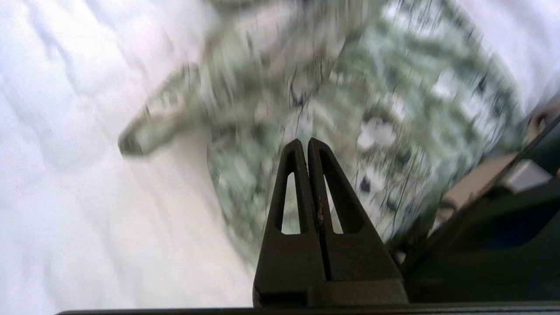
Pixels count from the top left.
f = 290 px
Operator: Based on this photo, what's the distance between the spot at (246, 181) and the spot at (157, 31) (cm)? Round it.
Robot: 22 centimeters
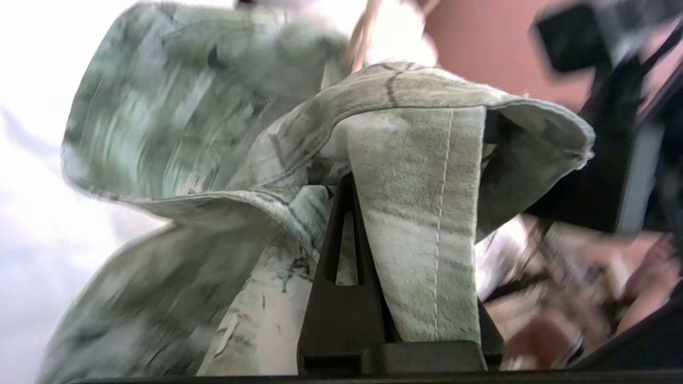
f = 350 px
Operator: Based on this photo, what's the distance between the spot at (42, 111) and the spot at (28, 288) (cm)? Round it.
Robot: 22 centimeters
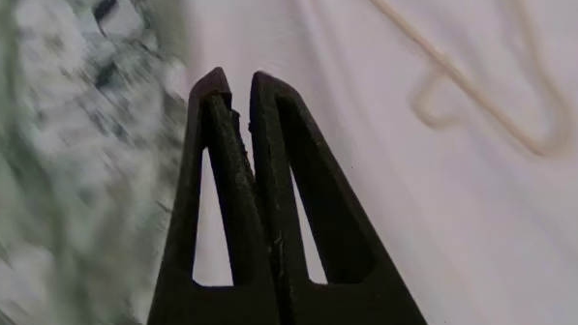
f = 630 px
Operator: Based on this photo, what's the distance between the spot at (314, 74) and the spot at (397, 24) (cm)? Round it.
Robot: 5 centimeters
